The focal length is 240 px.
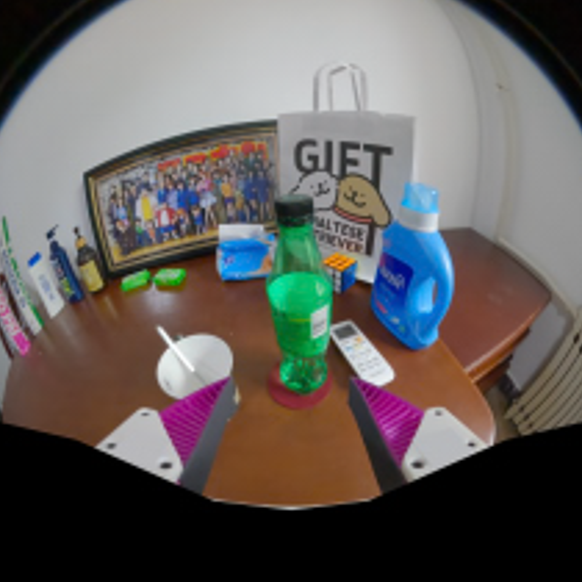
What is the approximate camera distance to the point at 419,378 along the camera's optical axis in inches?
12.18

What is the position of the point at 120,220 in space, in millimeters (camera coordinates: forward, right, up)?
(547, -491, 203)

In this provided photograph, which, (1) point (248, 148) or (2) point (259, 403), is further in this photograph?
(1) point (248, 148)

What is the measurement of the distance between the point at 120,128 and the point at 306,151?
1.860 feet

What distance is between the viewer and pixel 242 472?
0.724 feet

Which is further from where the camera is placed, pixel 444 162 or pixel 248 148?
pixel 444 162

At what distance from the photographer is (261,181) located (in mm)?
620

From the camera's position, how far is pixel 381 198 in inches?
15.26

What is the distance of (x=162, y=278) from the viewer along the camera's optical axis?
54.2 cm

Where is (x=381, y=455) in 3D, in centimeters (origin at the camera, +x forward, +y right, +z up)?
(8.0, 3.8, -7.0)

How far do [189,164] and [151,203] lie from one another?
151 mm

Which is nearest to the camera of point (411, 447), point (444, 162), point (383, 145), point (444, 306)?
point (411, 447)

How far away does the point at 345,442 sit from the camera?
24.8 centimetres

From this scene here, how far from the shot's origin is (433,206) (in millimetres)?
268

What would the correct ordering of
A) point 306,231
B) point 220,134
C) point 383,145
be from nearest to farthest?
1. point 306,231
2. point 383,145
3. point 220,134

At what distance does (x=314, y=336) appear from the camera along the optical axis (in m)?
0.228

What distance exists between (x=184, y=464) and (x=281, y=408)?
249 mm

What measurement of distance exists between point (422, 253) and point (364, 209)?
177 mm

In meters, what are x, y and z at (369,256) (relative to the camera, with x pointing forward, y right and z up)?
(0.464, 0.158, 0.069)

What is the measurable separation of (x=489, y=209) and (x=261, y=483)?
1.284 metres

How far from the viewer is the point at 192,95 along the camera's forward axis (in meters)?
0.465

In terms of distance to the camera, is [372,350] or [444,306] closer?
[444,306]

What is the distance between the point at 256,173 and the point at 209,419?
63.8cm
